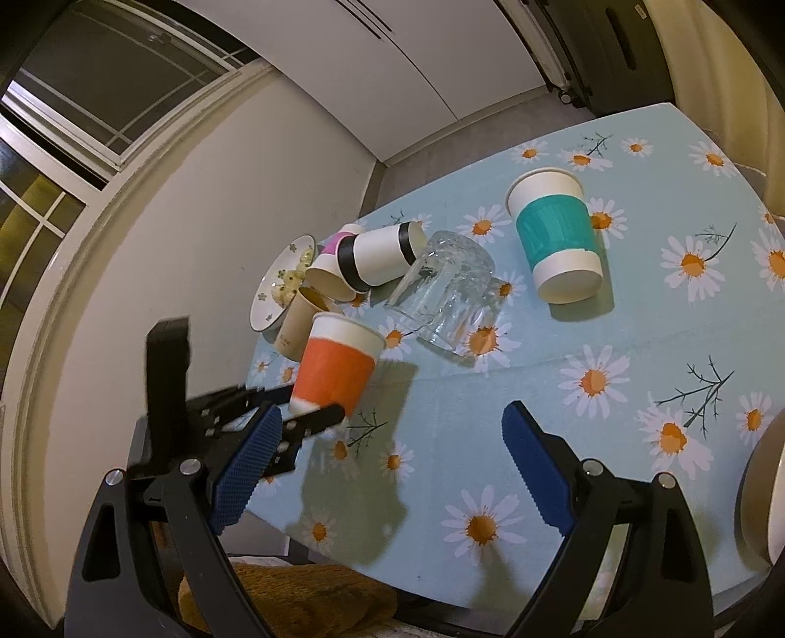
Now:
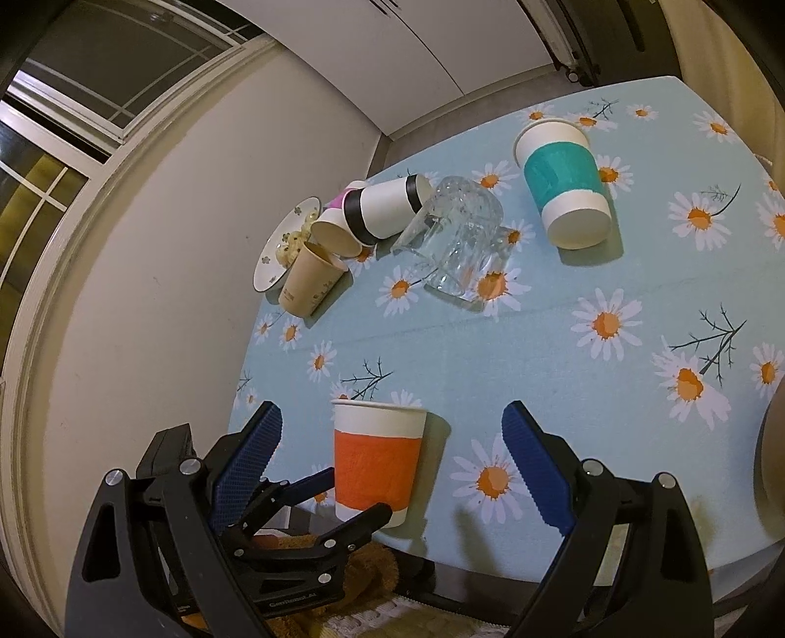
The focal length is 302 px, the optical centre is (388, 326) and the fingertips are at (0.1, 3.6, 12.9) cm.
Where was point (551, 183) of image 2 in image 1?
[543, 242]
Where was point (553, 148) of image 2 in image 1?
[546, 202]
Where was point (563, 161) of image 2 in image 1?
[556, 216]
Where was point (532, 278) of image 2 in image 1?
[522, 334]
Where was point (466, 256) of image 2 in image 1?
[458, 309]
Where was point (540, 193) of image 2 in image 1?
[532, 251]
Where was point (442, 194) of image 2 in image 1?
[434, 250]
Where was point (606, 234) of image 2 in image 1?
[597, 289]
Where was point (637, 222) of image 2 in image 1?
[629, 273]
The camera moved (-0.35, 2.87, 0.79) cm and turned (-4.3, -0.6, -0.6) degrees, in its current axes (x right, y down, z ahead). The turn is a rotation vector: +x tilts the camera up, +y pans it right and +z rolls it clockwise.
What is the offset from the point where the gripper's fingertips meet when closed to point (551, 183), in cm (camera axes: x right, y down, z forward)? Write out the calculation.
In image 1: (543, 242)
Lens distortion: too large to triangulate
Estimated depth ≈ 17.5 cm
Right of the camera ≈ 11.6 cm
Down from the camera ≈ -10.2 cm
Offset = (right, down, depth) − fingertips = (11.6, -10.2, 17.5) − (0.1, 3.6, 12.9) = (11.5, -13.8, 4.6) cm
Between the fingers? no
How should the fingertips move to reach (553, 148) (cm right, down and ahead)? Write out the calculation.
In image 1: (546, 202)
Lens distortion: too large to triangulate
Estimated depth ≈ 17.1 cm
Right of the camera ≈ 12.3 cm
Down from the camera ≈ -13.2 cm
Offset = (right, down, depth) − fingertips = (12.3, -13.2, 17.1) − (0.1, 3.6, 12.9) = (12.2, -16.8, 4.2) cm
Between the fingers? no
